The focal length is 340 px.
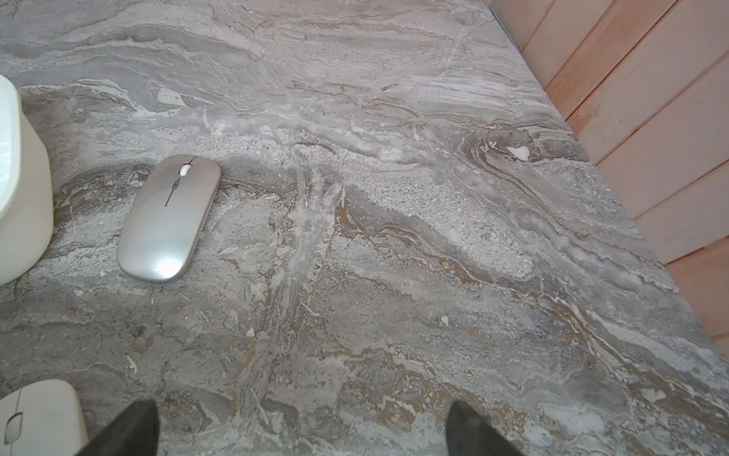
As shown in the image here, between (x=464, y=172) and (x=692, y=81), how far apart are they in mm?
220

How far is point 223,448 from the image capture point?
196mm

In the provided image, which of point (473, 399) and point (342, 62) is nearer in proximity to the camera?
point (473, 399)

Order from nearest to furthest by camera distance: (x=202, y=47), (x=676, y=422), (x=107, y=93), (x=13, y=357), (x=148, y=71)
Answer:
(x=13, y=357) → (x=676, y=422) → (x=107, y=93) → (x=148, y=71) → (x=202, y=47)

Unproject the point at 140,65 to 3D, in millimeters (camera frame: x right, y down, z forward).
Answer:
(-253, -171, 337)

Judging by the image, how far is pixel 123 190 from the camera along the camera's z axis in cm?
26.2

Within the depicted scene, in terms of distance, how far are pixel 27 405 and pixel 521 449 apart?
30.6 cm

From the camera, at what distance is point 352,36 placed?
0.43 metres

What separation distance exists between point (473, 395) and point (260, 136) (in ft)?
0.89

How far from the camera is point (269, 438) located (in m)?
0.20

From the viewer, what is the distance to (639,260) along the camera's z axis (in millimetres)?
337

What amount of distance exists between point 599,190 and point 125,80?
1.625 feet

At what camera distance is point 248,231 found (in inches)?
10.61

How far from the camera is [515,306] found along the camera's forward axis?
29.0 centimetres

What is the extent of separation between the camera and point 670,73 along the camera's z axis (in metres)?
0.39

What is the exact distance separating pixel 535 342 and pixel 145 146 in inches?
14.39

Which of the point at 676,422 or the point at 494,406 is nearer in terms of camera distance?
the point at 494,406

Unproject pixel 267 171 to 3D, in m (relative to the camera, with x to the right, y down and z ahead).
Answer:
(-0.092, -0.050, 0.303)

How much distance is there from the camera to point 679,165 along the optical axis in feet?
1.28

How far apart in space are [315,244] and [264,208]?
0.178 ft

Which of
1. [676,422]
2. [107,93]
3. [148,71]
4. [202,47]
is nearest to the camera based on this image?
[676,422]

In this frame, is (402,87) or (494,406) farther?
(402,87)

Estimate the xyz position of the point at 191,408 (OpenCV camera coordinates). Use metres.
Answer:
(-0.113, 0.110, 0.201)
